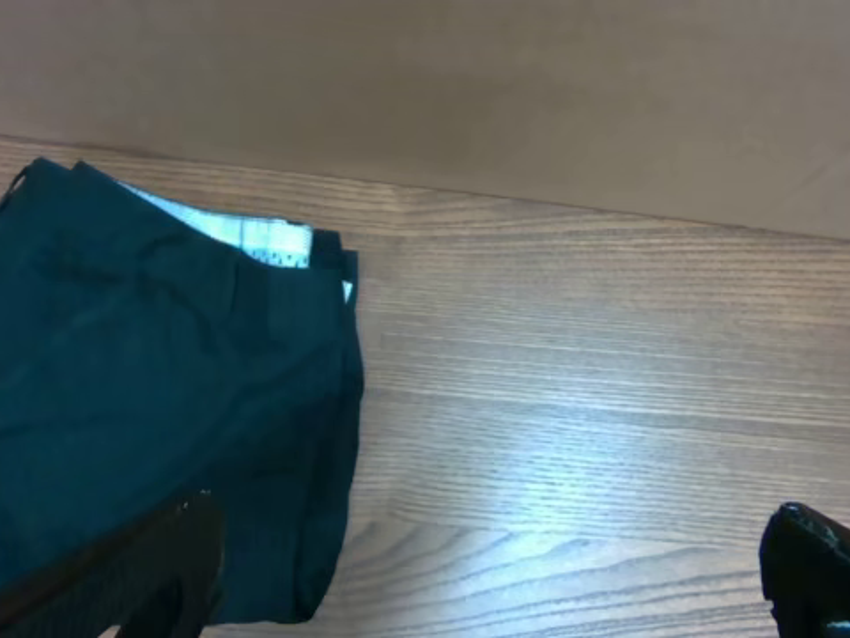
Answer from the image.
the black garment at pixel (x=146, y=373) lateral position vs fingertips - 21.8 cm to the left.
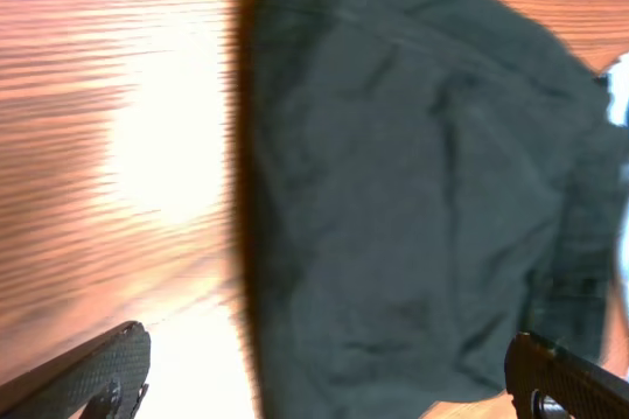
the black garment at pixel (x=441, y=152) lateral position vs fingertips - 7.4 cm to the right.
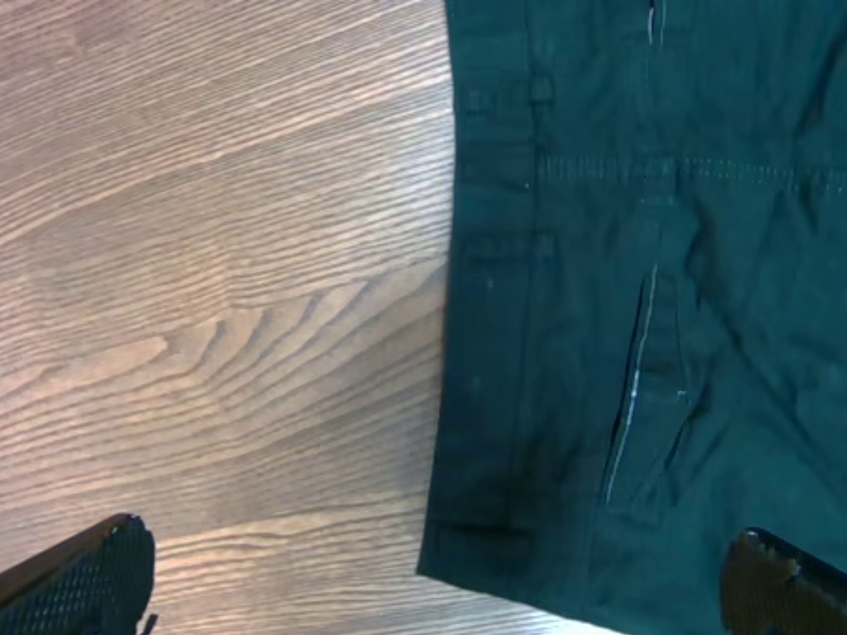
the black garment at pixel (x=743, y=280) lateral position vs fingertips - 15.3 cm to the right.
